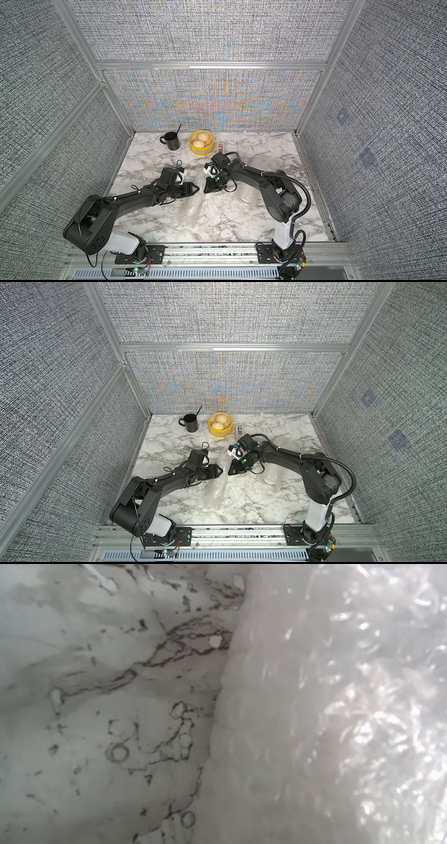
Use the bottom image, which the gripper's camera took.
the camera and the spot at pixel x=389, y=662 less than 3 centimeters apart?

no

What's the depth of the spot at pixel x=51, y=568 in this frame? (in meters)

It's 0.098 meters away.

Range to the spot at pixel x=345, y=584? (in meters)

I'd say 0.073 meters.

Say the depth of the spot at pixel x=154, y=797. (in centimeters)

I'd say 10.9 centimeters.

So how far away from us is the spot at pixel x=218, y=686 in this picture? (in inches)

Maybe 4.7 inches.

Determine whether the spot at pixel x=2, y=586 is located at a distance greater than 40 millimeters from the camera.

yes

